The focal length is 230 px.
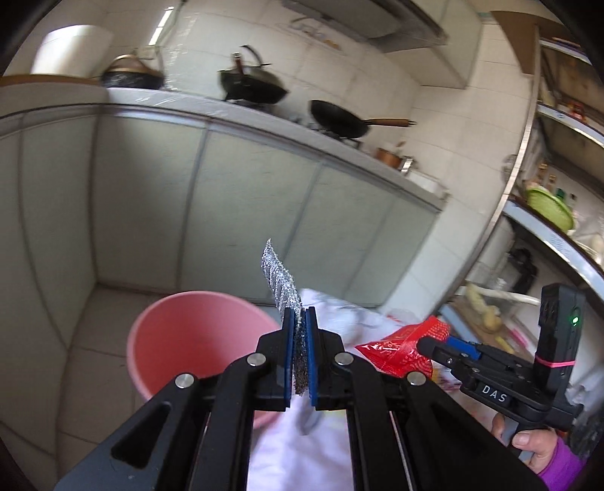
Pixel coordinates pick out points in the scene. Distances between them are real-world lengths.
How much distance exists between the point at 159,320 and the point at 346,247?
836mm

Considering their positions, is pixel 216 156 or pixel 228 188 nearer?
pixel 216 156

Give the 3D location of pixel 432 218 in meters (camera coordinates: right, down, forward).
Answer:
(0.704, -0.202, 1.089)

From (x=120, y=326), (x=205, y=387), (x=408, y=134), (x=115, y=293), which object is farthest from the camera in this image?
(x=408, y=134)

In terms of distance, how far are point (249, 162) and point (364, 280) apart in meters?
0.81

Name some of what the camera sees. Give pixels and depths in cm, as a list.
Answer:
- round pink plastic bucket (189,340): 36.5 cm
- silver woven-metal scouring sheet (278,273): 15.0 cm

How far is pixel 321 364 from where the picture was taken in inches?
3.01

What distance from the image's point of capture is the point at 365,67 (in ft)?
3.36

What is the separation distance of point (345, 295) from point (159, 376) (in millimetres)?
1013

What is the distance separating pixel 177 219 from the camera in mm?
693

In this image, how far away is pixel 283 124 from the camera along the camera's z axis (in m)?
0.62

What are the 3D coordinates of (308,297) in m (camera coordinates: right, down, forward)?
(0.016, 0.077, 0.439)

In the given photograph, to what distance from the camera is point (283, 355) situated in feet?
0.27

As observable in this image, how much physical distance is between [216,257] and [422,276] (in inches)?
41.19

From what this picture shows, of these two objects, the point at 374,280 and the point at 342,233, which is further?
the point at 374,280

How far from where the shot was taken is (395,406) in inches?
2.43

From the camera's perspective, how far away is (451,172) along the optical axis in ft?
3.33

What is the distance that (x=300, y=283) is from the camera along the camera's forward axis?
1.04 metres
